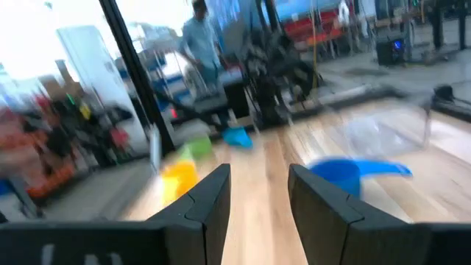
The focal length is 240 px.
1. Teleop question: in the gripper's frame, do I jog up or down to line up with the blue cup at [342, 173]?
down
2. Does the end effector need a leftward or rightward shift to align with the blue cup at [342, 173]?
right
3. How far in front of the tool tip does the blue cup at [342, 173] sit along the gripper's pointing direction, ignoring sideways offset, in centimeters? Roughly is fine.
24 cm
